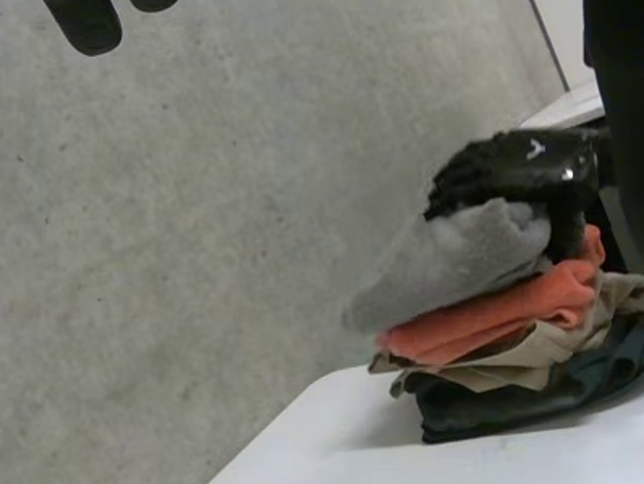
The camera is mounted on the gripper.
> Quick sanity check: the point at (466, 331) more than 100 centimeters out from the camera?
No.
> Could you estimate how far the grey cloth at (460, 253) is from the camera, in centimeters? Digits only. It may not be in the frame, in which case answer 'N/A'.
53.3
